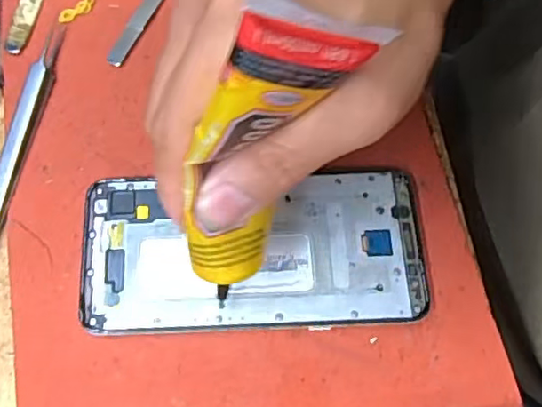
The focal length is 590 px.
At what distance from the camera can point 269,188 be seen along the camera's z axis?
19.4 centimetres

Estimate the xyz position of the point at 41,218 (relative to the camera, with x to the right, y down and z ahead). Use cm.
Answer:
(-10.6, 0.7, 26.6)

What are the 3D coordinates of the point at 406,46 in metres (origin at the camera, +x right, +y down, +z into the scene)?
(0.043, -0.050, 0.188)

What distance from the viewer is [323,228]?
268mm

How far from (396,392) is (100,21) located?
226 mm

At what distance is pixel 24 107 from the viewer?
0.274 m

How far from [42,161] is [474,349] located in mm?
211

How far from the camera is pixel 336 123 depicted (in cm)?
18.5

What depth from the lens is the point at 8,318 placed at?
0.842 ft

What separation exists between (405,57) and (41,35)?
0.638ft

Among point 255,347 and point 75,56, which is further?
point 75,56

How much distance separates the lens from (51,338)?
251 millimetres

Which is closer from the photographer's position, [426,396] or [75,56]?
[426,396]

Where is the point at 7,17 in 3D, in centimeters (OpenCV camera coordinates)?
(-13.8, -9.8, 29.5)

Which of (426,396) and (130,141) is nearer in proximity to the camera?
(426,396)

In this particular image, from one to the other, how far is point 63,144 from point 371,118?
16.1 cm

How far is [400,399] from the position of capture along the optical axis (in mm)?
253

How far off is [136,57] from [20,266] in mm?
116

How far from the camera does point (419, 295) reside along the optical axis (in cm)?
26.0

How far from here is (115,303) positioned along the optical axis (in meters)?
0.252

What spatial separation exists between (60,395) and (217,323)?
0.071 m
